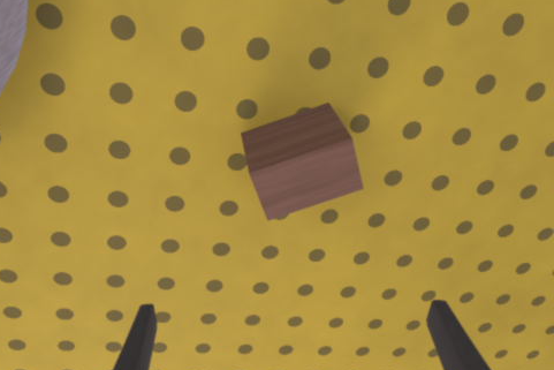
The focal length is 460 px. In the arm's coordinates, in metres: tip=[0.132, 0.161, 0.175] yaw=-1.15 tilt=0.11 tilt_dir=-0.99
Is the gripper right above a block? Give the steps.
Block: at (301, 160)
Where the gripper would land: (240, 94)
Offset right in the image ≈ 0.026 m
Offset up in the image ≈ -0.019 m
Image right, in the arm's axes = (cos(yaw), sin(yaw)) = (cos(-1.15), sin(-1.15)) = (0.408, -0.913)
Image up, in the arm's axes = (-sin(yaw), cos(yaw)) = (0.913, 0.408)
Move = offset right · image right + offset up · image up = 0.026 · (0.408, -0.913) + (-0.019) · (0.913, 0.408) = (-0.007, -0.031) m
New position = tip + move = (0.132, 0.161) + (-0.007, -0.031) = (0.125, 0.130) m
Length of the move = √((-0.007)² + (-0.031)²) = 0.032 m
Lined up (within 0.02 m)? 0.032 ≥ 0.02, so no
